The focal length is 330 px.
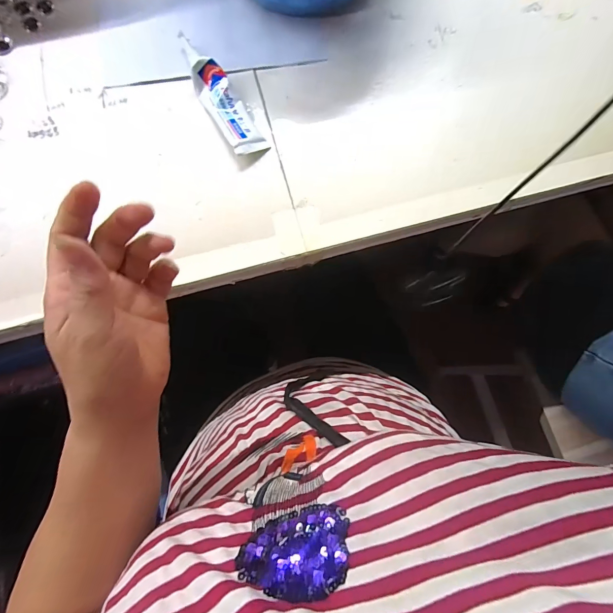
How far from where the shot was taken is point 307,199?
330 mm

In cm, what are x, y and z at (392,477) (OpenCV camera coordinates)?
(5.8, 11.7, 22.5)

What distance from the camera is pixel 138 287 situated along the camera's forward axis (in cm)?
22.6

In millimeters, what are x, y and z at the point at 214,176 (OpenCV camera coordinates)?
(-93, -131, 335)

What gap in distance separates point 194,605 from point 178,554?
0.109 feet

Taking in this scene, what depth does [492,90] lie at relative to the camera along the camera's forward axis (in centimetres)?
35.4

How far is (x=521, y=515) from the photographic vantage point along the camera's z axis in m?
0.182

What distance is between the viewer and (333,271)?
2.310 ft

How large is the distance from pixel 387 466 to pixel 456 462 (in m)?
0.046

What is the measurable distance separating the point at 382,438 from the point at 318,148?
0.929 feet

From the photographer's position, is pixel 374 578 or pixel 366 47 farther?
pixel 366 47

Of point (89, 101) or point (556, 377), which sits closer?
point (89, 101)

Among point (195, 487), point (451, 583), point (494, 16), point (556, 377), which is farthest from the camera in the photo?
point (556, 377)

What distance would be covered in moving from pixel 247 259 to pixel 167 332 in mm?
111

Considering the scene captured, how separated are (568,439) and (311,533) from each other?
0.602 m

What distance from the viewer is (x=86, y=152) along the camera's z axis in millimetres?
332

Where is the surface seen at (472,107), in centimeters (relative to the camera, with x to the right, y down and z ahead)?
(17.5, -21.0, 35.3)

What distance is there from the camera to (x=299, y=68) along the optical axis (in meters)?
0.356

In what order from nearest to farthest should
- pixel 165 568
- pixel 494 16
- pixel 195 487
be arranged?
pixel 165 568 → pixel 195 487 → pixel 494 16

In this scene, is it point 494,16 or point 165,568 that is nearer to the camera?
point 165,568

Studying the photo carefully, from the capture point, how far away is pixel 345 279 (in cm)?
70.3

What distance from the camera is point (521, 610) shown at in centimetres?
15.1

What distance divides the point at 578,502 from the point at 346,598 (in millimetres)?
135
